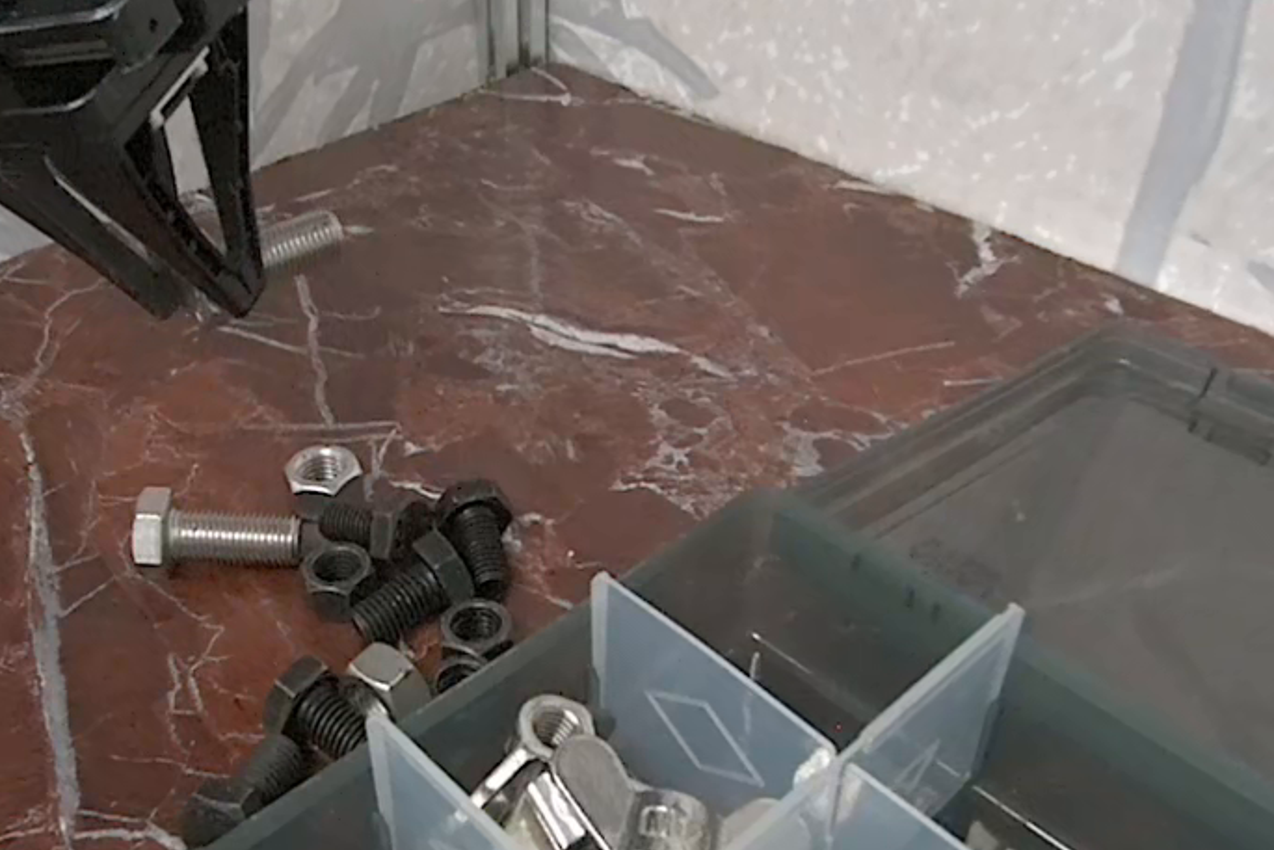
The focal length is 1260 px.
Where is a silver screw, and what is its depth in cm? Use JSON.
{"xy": [177, 534], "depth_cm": 38.6}
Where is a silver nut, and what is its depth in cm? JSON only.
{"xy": [326, 465], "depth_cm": 41.9}
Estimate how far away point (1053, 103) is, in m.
0.540
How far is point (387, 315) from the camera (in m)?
0.512
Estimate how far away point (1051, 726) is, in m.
0.291
